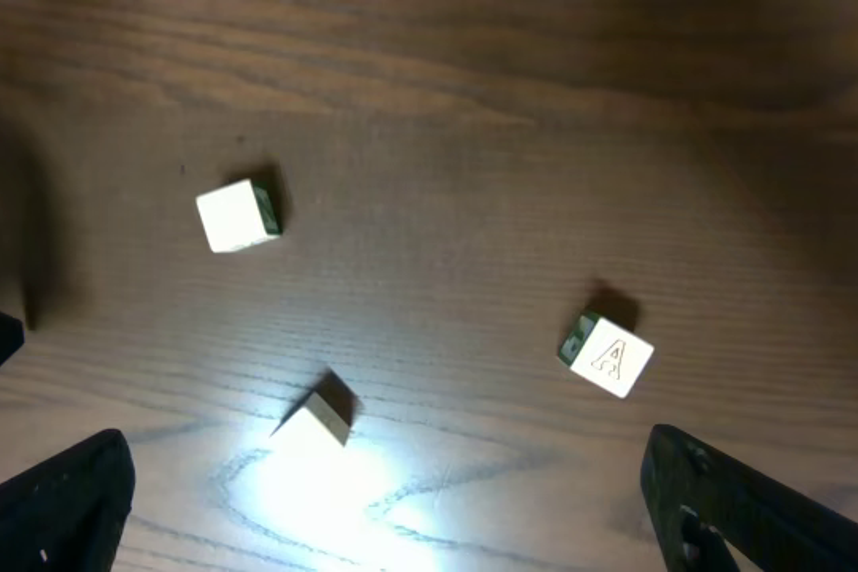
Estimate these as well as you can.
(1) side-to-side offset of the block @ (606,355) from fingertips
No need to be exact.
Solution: I'd say 11 centimeters right.
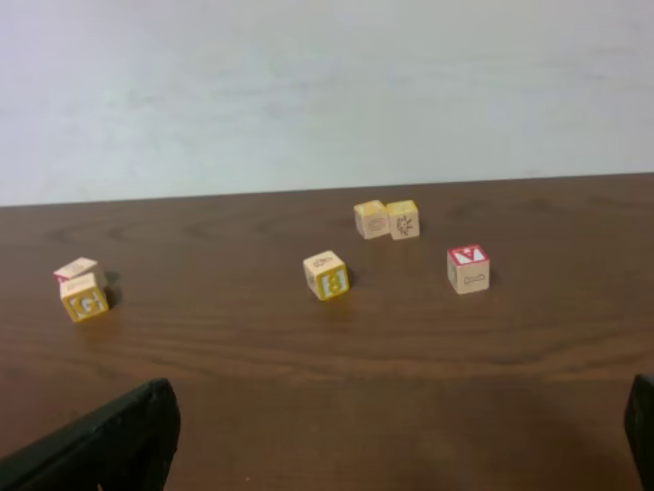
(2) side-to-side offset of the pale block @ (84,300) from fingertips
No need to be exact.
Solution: I'd say 29 centimeters left.
